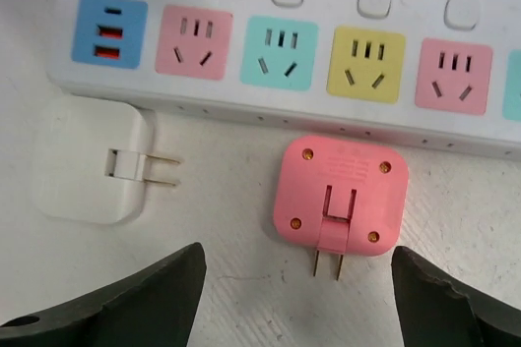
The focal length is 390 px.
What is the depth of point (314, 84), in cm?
18.3
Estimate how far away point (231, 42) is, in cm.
18.4
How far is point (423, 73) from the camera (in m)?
0.182
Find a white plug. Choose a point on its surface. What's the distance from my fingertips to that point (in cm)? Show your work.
Where the fingertips would meet: at (297, 255), depth ≈ 14.9 cm
White plug: at (93, 143), depth ≈ 20.3 cm
Ahead = object depth − fingertip depth = 20.3 − 14.9 = 5.4 cm
Right of the fingertips ≈ -11.1 cm
Down from the fingertips ≈ -5.3 cm
Straight-line distance = √(ahead² + right² + down²) = √(5.4² + (-11.1)² + (-5.3)²) = 13.4 cm
